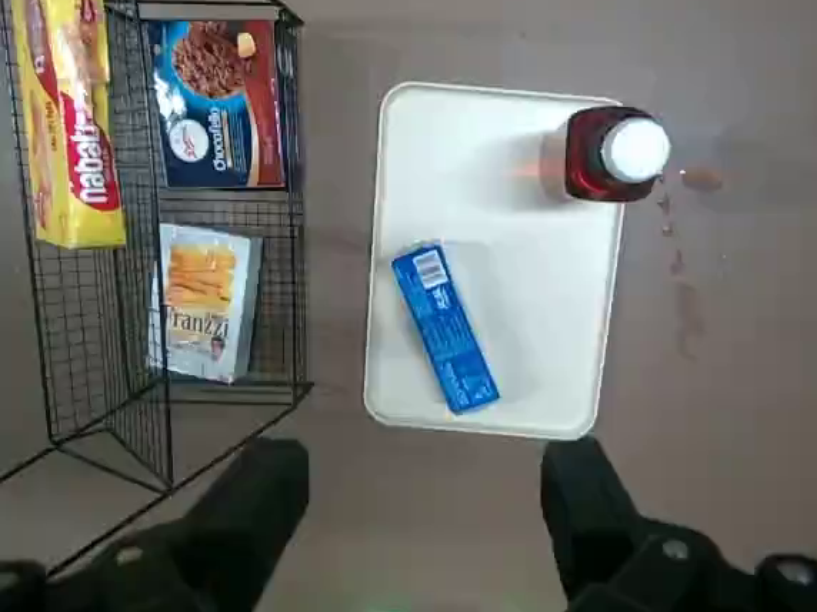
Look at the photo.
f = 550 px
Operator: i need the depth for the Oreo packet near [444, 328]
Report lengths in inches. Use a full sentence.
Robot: The range from the camera to the Oreo packet near [444, 328] is 22.2 inches.
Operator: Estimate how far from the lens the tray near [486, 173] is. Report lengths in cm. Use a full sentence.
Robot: The z-distance from the camera to the tray near [486, 173] is 59.4 centimeters.
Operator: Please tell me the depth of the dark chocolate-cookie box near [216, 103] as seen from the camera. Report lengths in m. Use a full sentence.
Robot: From the lens, the dark chocolate-cookie box near [216, 103] is about 0.528 meters away.
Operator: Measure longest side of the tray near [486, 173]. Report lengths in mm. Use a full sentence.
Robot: The longest side of the tray near [486, 173] is approximately 381 millimeters.
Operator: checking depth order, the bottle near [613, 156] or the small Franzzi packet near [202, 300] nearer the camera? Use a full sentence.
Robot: In the comparison between the bottle near [613, 156] and the small Franzzi packet near [202, 300], the closer to the camera is the bottle.
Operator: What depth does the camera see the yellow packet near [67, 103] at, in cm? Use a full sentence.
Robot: Along the camera's viewing axis, the yellow packet near [67, 103] is 37.5 centimeters out.
